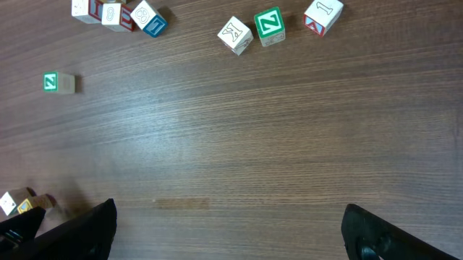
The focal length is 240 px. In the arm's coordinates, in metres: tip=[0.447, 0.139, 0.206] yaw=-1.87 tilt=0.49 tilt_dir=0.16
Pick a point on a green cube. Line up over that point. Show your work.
Green cube: at (269, 19)
Going straight down, the gripper lands at: (267, 158)
Error right in the picture ≈ 0.004 m
Error up in the picture ≈ 0.164 m
Picture right, in the arm's axes = (cos(yaw), sin(yaw)) = (cos(-1.87), sin(-1.87)) = (-0.295, -0.956)
Picture up, in the arm's axes = (-sin(yaw), cos(yaw)) = (0.956, -0.295)
Move = error right · picture right + error up · picture up = 0.004 · (-0.295, -0.956) + 0.164 · (0.956, -0.295) = (0.156, -0.052) m
Goal = tip + move = (0.447, 0.139) + (0.156, -0.052) = (0.603, 0.087) m
Distance to move = √(0.156² + (-0.052)²) = 0.164 m
Lined up already (within 0.02 m)? 0.164 ≥ 0.02, so no
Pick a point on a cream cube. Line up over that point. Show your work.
Cream cube: at (235, 33)
Going straight down, the gripper lands at: (267, 158)
Error right in the picture ≈ -0.036 m
Error up in the picture ≈ 0.151 m
Picture right, in the arm's axes = (cos(yaw), sin(yaw)) = (cos(-1.87), sin(-1.87)) = (-0.295, -0.956)
Picture up, in the arm's axes = (-sin(yaw), cos(yaw)) = (0.956, -0.295)
Move = error right · picture right + error up · picture up = -0.036 · (-0.295, -0.956) + 0.151 · (0.956, -0.295) = (0.155, -0.010) m
Goal = tip + move = (0.447, 0.139) + (0.155, -0.010) = (0.602, 0.129) m
Distance to move = √(0.155² + (-0.010)²) = 0.155 m
Lined up already (within 0.02 m)? 0.155 ≥ 0.02, so no
